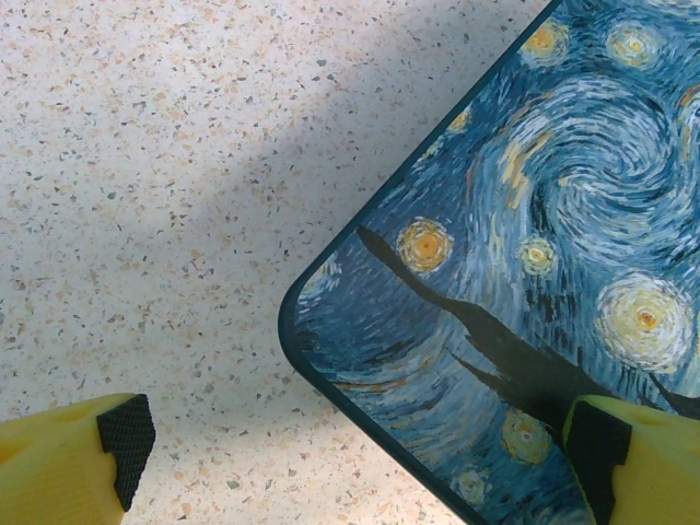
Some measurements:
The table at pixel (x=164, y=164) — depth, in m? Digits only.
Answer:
0.181
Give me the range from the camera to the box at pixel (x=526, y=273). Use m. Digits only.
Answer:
0.100
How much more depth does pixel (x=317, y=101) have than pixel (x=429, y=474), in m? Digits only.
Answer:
0.103
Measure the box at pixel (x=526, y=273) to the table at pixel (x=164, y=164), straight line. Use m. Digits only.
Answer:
0.152
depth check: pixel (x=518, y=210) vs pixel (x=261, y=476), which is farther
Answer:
pixel (x=261, y=476)
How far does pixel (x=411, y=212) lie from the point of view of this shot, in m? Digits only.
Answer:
0.101
